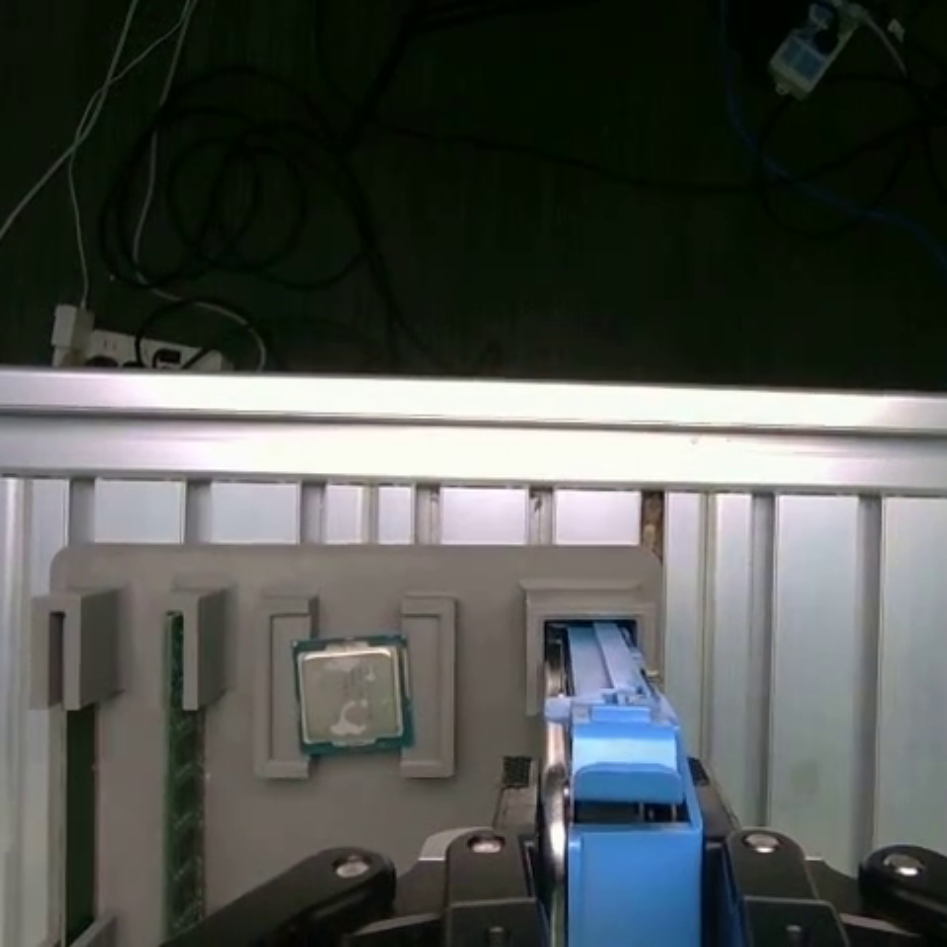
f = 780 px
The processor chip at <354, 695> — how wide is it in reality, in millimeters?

36 millimeters

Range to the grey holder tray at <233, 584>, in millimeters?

259 millimeters

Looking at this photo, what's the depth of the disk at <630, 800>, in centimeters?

12.5 centimeters

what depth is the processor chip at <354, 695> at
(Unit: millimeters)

252 millimeters

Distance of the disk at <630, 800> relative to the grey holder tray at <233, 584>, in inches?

7.2 inches

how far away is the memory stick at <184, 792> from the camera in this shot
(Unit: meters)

0.249 meters

